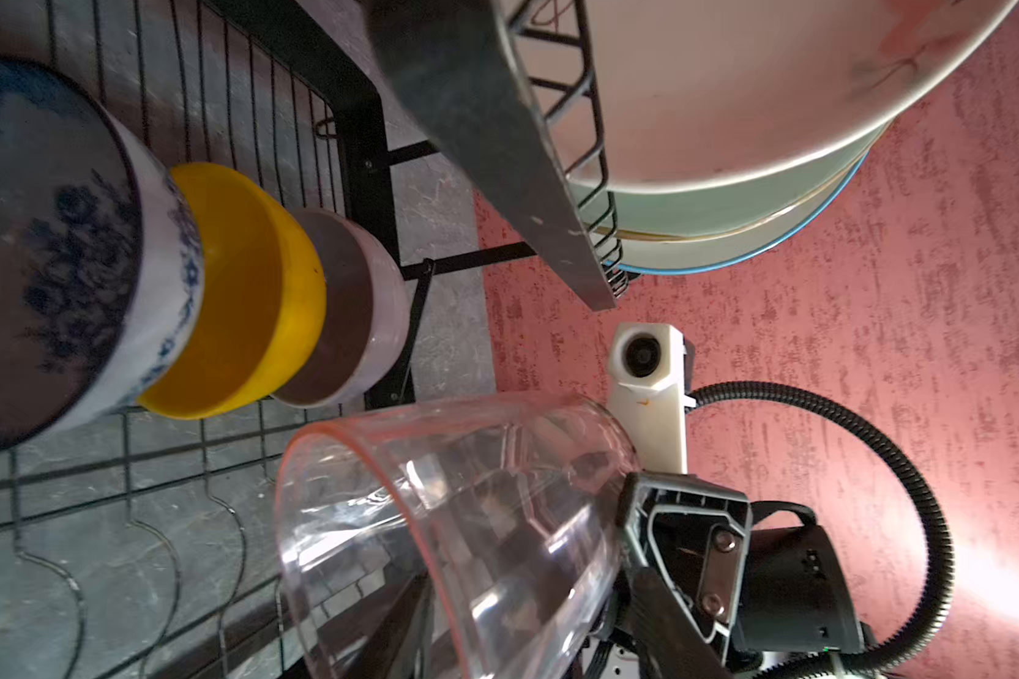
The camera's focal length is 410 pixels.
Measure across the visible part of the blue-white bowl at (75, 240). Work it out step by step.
Actual span ≈ 9.7 cm
Opposite edges: (77, 85), (77, 425)
Span in pixels = 425 - 85 = 340 px
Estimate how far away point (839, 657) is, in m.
0.192
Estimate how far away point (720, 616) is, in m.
0.140
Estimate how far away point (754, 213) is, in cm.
15.7
